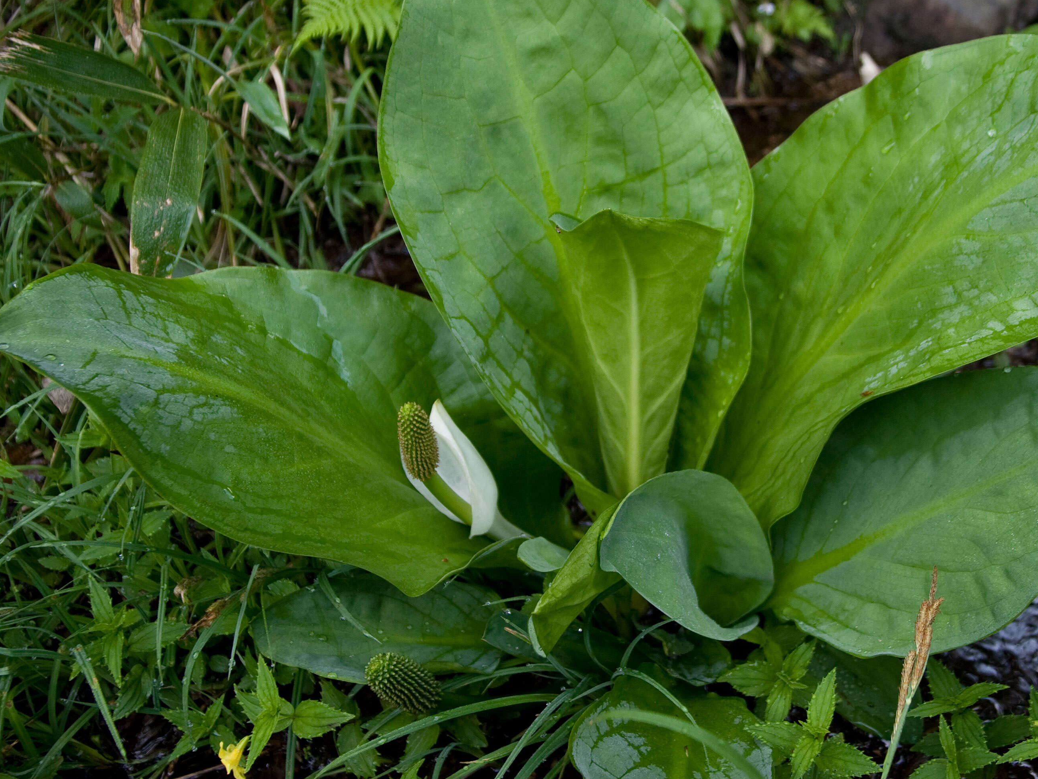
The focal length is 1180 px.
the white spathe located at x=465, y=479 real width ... 4.3 cm
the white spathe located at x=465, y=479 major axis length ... 9.0 cm
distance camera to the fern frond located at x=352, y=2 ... 100.7 cm
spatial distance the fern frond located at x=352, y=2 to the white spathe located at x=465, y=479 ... 49.4 cm
